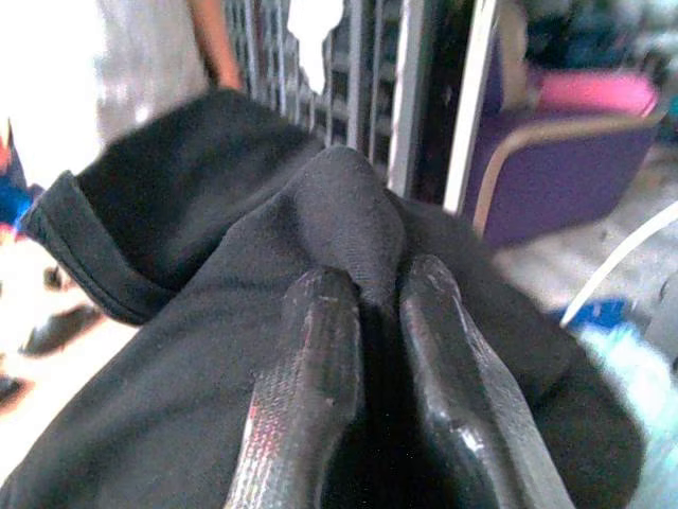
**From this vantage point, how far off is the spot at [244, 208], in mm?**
Approx. 132 millimetres

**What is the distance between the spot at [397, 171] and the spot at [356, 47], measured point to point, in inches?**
Approx. 12.2 inches

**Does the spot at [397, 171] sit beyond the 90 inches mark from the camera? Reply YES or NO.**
NO

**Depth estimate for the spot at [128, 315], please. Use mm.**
Approx. 125 millimetres

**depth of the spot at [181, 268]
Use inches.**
Approx. 4.9 inches

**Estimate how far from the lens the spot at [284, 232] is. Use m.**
Approx. 0.112 metres

